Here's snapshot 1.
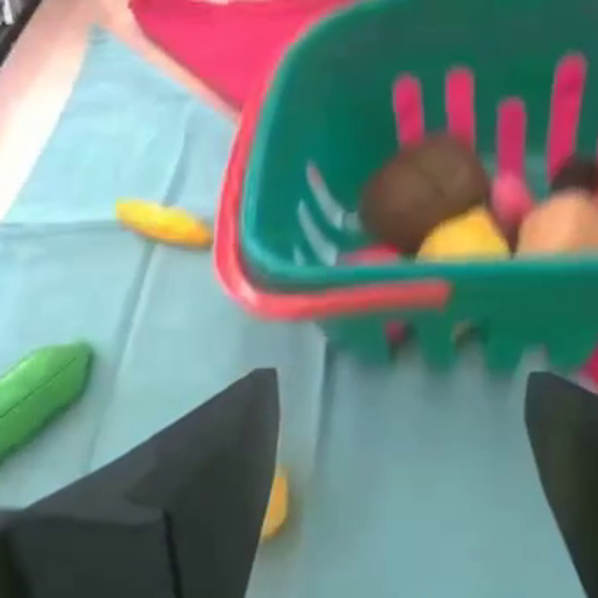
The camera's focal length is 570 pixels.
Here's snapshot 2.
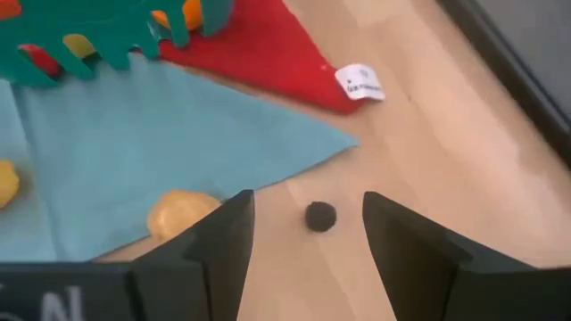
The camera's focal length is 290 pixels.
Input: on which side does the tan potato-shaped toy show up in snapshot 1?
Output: Right
